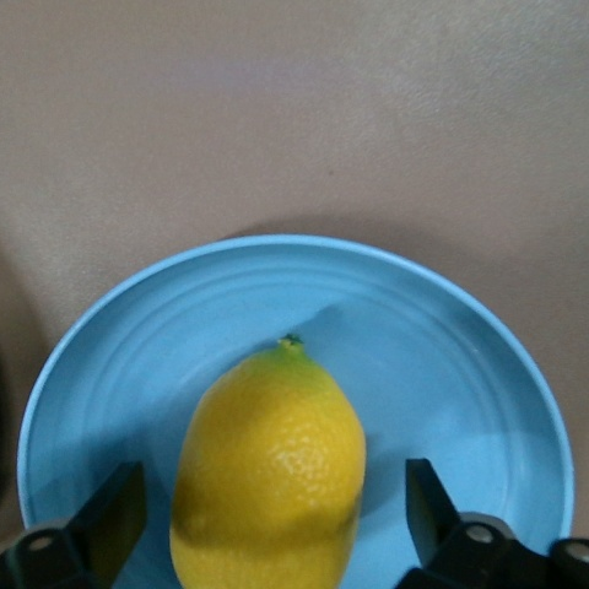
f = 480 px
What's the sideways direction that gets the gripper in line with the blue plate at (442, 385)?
Right
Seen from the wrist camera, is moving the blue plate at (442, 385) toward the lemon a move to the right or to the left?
Left
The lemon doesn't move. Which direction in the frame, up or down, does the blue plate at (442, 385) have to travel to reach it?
Down
